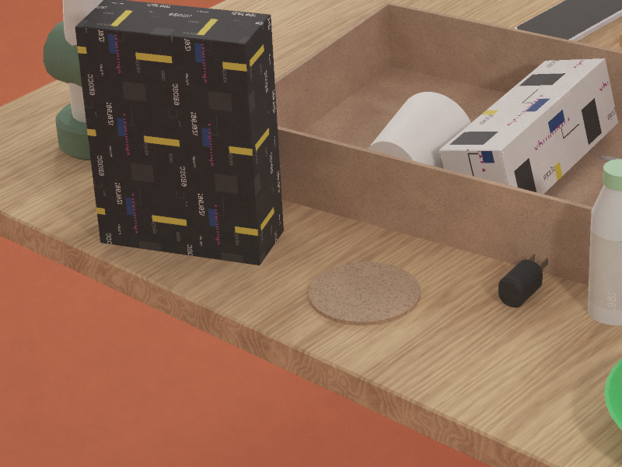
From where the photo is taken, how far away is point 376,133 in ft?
6.076

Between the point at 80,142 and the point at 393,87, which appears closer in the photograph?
the point at 80,142

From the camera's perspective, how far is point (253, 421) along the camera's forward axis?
9.226ft

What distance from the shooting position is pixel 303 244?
1.676m

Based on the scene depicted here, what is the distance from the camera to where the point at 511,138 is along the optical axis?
65.12 inches

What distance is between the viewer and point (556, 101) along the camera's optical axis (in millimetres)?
1713

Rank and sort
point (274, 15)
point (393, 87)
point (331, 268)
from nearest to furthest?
point (331, 268), point (393, 87), point (274, 15)

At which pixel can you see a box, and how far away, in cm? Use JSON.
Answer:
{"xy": [537, 127], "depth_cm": 168.5}

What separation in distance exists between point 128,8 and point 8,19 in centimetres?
263.7

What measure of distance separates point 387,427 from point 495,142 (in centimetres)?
118.9

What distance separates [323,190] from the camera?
1715 mm

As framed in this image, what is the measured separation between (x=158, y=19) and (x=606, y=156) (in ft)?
1.549

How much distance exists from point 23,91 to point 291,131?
2.232m

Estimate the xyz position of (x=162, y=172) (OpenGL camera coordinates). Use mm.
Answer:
(-131, 54, -1631)

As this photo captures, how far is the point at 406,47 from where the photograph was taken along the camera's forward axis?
1.962m

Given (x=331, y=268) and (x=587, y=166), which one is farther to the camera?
(x=587, y=166)

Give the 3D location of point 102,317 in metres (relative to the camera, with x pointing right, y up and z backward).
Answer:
(-0.348, -0.141, -3.083)

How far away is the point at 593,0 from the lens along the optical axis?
210.0 cm

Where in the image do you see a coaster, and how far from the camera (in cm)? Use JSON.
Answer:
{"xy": [365, 293], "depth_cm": 159.2}
